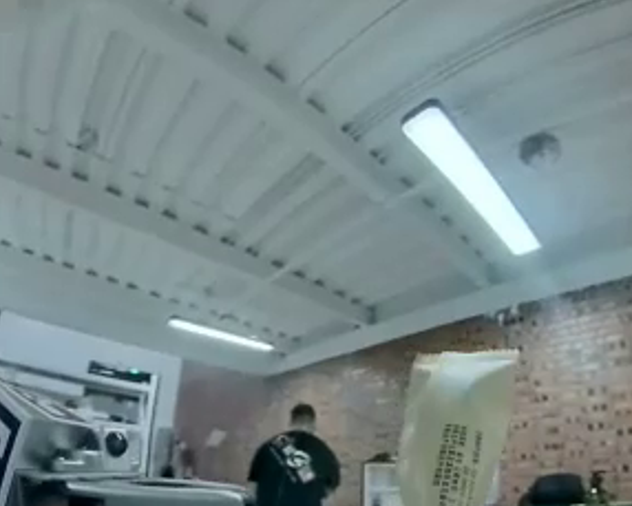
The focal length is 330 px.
the surface at (169, 272) vs the surface at (467, 286) closest: the surface at (467, 286)
measured distance the surface at (169, 272) to the surface at (624, 301): 6.27 meters
farther target (the surface at (522, 182), the surface at (412, 277)): the surface at (412, 277)
the surface at (496, 502) depth estimate: 2.38 meters
estimated depth of the surface at (624, 301): 2.51 meters
sensor-to-surface at (562, 354) distance: 2.79 meters
